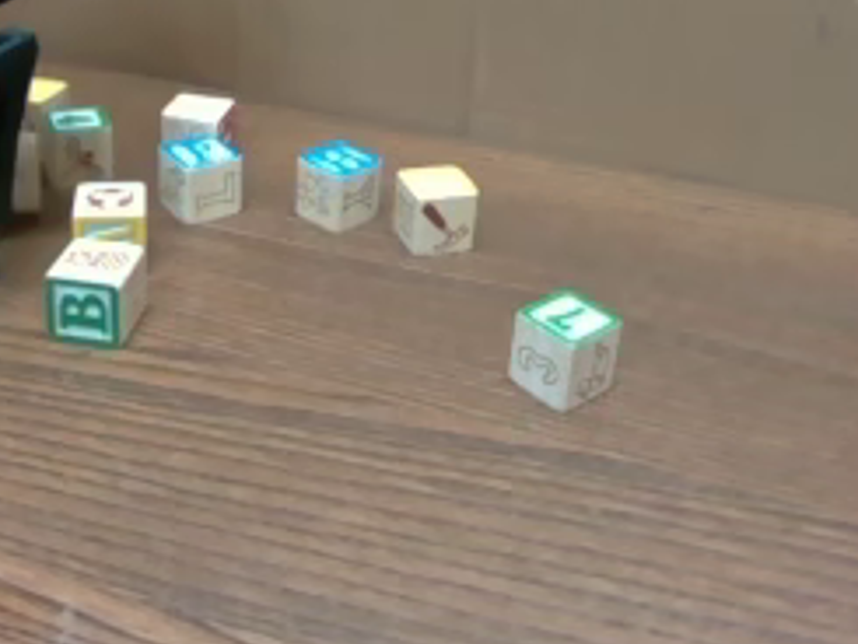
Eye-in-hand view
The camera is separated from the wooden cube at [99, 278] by 0.43 meters.
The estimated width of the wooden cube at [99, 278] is 0.04 meters.
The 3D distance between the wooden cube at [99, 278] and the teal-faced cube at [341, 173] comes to 0.14 meters.
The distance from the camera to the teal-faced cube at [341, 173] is 0.53 meters.
